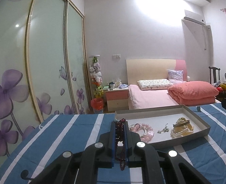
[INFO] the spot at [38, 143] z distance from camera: 28.0 cm
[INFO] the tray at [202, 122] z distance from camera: 25.6 cm
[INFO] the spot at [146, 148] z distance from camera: 6.6 cm
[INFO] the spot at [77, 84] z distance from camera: 175.5 cm
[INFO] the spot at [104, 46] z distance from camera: 211.9 cm
